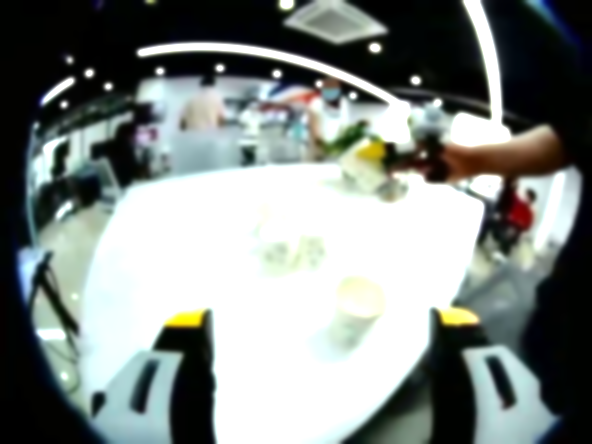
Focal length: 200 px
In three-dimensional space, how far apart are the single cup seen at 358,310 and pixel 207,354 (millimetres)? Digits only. 166
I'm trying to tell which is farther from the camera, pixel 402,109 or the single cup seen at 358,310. pixel 402,109
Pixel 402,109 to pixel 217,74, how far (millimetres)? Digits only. 5200
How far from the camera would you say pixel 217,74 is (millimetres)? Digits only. 3286
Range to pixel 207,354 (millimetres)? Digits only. 70
